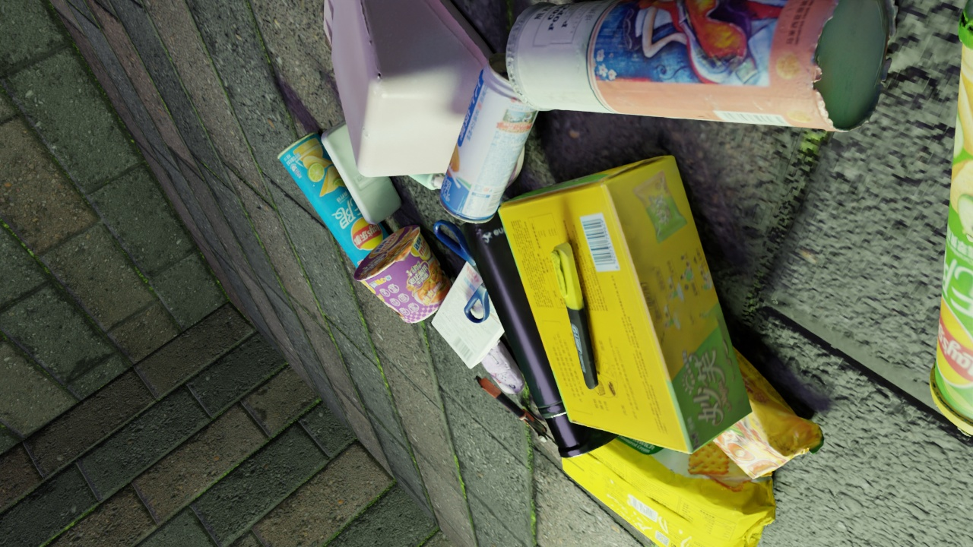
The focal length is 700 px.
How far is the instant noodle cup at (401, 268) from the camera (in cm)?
93.9
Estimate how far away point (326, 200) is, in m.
0.981
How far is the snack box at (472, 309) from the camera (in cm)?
87.8
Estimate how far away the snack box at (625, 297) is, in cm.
55.8
